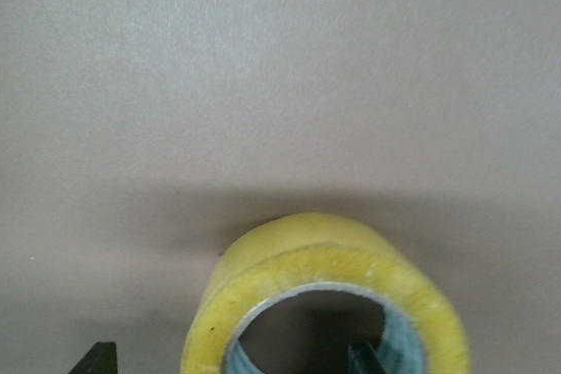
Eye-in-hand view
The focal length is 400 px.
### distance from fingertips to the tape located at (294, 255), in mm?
57

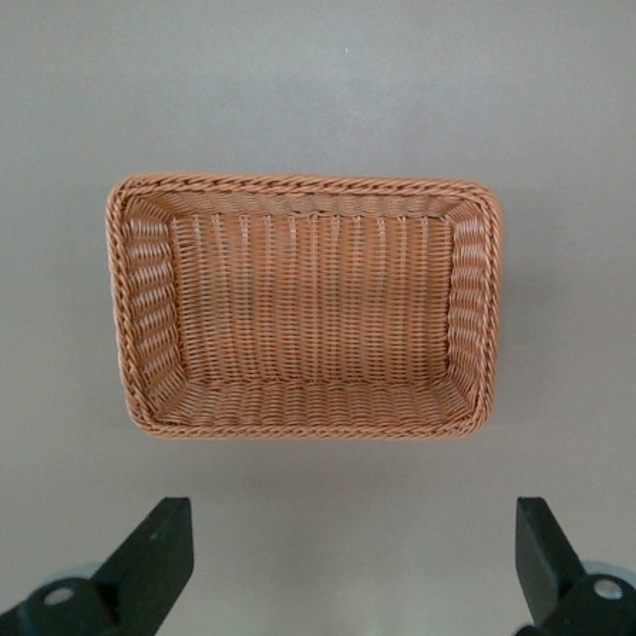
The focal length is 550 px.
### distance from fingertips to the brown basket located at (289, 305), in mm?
403

